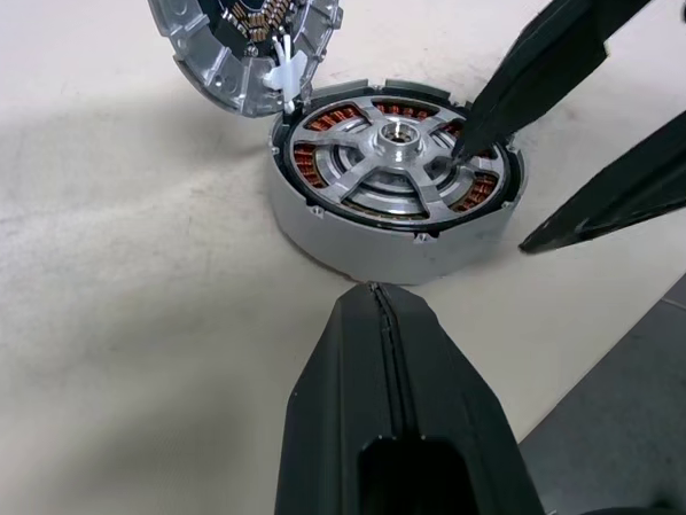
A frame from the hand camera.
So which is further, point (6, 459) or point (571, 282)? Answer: point (571, 282)
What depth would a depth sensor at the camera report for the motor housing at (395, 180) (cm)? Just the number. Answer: 16.5
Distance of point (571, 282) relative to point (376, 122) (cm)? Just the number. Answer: 9.5
